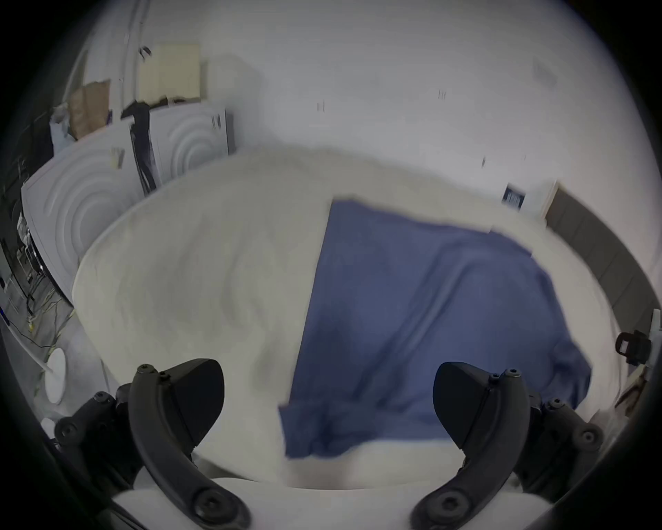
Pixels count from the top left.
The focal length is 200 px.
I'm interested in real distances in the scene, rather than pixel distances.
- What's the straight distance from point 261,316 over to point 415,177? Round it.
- 87 centimetres
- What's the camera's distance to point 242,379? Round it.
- 17 centimetres
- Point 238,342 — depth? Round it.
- 20 centimetres
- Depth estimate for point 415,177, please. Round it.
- 79 centimetres
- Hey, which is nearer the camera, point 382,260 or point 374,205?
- point 382,260
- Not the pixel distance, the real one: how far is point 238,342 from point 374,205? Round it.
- 43 centimetres
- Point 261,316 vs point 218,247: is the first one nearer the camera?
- yes
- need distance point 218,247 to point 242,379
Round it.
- 23 centimetres
